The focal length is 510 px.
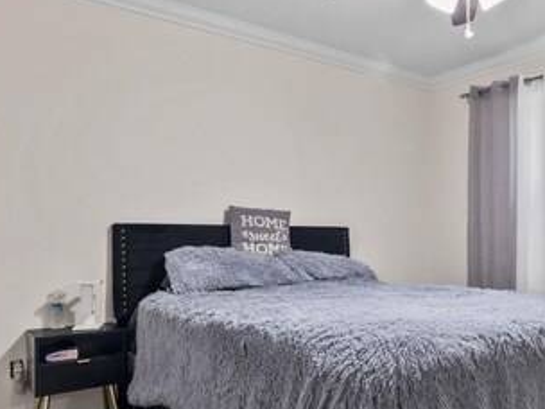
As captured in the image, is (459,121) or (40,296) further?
(459,121)

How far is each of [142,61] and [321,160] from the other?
4.51ft

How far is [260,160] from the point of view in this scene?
3676 millimetres

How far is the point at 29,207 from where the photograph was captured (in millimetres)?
2977

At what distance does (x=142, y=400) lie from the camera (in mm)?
2548

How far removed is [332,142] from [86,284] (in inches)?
78.6

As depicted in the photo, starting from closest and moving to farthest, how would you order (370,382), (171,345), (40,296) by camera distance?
(370,382) → (171,345) → (40,296)

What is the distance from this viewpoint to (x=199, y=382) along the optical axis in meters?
2.00

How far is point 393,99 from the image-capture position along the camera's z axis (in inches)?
172

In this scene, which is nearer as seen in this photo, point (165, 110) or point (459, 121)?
point (165, 110)

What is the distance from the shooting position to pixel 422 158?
4505mm

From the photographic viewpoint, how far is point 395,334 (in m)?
1.47

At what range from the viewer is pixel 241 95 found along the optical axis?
12.0 feet

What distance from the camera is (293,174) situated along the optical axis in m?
3.80

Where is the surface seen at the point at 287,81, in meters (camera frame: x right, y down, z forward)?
(0.15, -0.89, 3.84)

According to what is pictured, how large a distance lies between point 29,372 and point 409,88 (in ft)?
11.5

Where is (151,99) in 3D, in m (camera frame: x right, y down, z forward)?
(-0.68, -0.62, 3.34)

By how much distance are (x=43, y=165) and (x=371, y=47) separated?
2.35 metres

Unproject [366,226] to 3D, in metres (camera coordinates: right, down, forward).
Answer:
(0.79, 0.19, 4.11)

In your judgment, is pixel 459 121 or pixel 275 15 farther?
pixel 459 121

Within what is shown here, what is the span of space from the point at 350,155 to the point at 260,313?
7.54 feet

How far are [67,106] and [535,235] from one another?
10.2ft

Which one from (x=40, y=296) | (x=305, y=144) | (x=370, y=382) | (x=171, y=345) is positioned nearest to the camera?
(x=370, y=382)
